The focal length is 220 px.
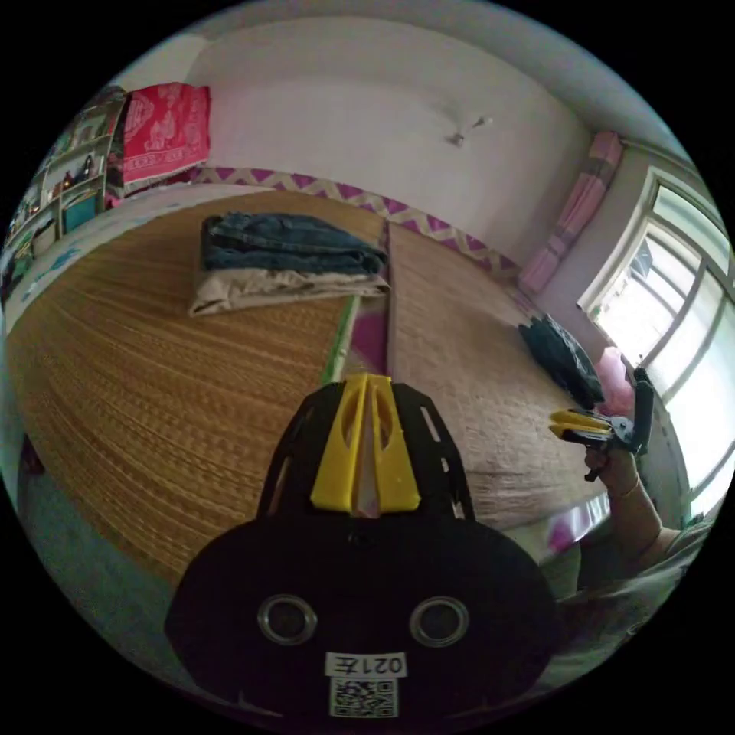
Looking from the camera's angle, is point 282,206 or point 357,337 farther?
point 282,206

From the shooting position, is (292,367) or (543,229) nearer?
(292,367)

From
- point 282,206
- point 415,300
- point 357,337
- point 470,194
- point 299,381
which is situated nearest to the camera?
point 299,381

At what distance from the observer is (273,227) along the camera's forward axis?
37.2 cm

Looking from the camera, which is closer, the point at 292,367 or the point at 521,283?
the point at 292,367

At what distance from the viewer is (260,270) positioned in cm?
33.8

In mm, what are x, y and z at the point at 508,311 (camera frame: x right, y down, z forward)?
(762, -349, 1047)

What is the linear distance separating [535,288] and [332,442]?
8.073 ft

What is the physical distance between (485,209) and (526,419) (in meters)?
2.10

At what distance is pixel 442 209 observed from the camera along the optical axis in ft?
5.21

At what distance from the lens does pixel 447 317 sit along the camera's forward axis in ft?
2.04

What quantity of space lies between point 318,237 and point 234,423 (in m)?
0.40

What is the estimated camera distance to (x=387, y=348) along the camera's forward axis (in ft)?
1.37

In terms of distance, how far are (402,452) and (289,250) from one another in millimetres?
436

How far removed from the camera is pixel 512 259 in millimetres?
1842

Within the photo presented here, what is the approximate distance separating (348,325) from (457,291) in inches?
26.35

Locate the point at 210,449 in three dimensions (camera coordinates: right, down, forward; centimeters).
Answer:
(-17.6, 8.3, 18.9)

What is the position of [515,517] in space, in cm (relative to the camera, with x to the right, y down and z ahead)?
(23.5, 23.6, 26.3)

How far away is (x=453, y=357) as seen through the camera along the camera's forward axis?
0.48m

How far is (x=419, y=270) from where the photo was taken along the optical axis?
843mm

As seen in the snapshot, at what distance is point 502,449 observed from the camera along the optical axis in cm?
35.2

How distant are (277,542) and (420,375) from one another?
37.5cm

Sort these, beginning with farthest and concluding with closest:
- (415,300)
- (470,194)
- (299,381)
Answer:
1. (470,194)
2. (415,300)
3. (299,381)
